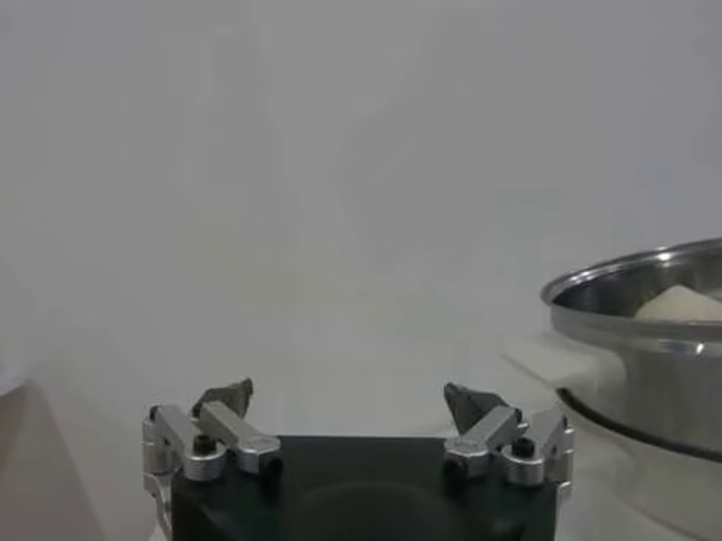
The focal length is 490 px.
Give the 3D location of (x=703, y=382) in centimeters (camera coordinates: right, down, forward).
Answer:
(17.7, 5.8, 26.0)

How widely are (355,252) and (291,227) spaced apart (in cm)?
8.9

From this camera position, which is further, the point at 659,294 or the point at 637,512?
the point at 659,294

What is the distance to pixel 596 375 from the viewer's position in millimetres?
296

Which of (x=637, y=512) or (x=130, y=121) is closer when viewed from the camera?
(x=637, y=512)

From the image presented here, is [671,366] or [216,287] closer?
[671,366]

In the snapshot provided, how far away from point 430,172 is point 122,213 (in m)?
0.403

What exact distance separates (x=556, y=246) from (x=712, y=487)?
433 mm

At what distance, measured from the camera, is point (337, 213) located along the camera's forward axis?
635 mm

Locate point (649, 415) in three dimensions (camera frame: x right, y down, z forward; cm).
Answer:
(16.5, 8.3, 28.6)

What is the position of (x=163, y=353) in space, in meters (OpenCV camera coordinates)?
(-0.265, 0.111, 0.632)

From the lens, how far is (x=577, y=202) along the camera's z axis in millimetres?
667

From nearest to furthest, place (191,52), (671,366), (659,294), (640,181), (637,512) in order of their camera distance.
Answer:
(671,366), (637,512), (659,294), (191,52), (640,181)

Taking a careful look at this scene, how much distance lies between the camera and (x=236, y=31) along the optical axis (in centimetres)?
59.7

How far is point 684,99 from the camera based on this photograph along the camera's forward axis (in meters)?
0.668

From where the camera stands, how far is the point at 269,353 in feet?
2.121

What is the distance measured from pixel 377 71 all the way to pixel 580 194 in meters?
0.317

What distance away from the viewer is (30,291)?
60.5cm

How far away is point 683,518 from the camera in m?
0.291

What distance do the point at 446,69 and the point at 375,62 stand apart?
9.2cm

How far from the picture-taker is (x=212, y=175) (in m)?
0.613

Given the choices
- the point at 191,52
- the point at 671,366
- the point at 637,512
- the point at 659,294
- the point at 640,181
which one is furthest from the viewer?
the point at 640,181

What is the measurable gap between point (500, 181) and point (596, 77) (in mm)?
184
